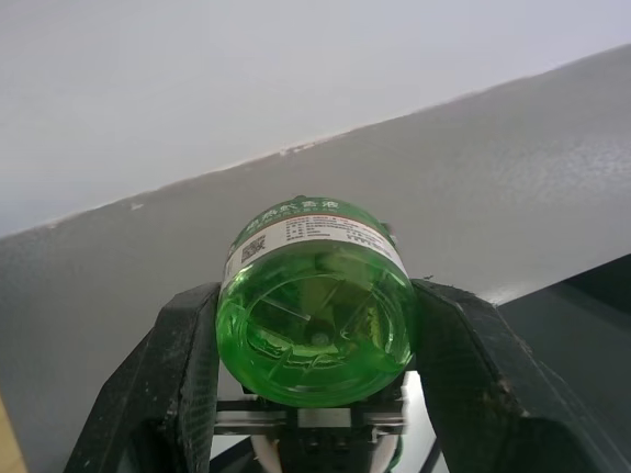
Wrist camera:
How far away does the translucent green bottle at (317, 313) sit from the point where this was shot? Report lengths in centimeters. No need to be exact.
9 centimeters, roughly.

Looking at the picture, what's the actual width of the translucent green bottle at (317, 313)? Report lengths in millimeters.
41 millimeters

